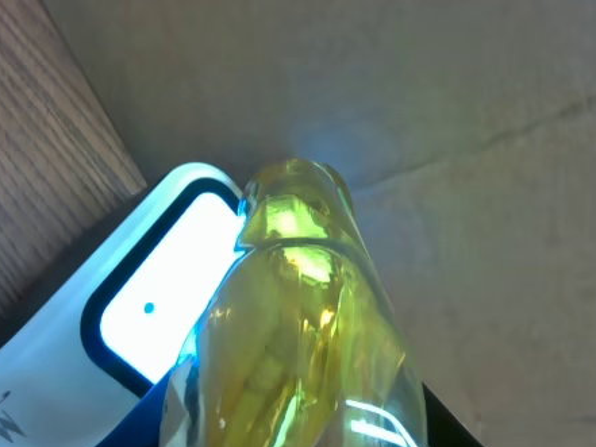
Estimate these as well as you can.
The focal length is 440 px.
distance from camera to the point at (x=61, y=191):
22 centimeters
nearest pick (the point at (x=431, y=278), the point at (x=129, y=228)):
the point at (x=129, y=228)
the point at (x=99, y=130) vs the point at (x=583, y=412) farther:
the point at (x=99, y=130)
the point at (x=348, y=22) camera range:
18 centimeters
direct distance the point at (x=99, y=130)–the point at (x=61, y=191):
5 centimeters
